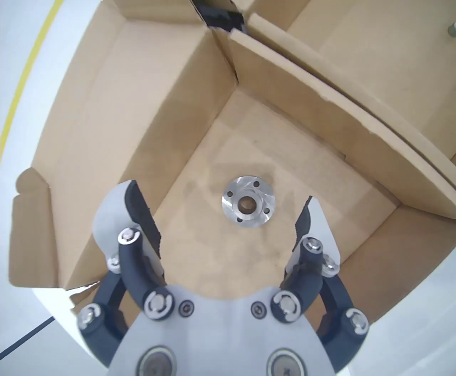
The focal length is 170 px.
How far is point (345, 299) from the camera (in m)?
0.069
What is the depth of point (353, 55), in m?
0.148
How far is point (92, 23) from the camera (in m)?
0.232
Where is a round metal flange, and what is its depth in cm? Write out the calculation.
Location: (247, 199)
Edge pixels: (221, 201), (274, 201)
Size in pixels = 274 - 221 = 53 px
True size: about 5.7 cm
Depth = focal length * true size / size in pixels = 170 * 5.7 / 53 = 18.3 cm
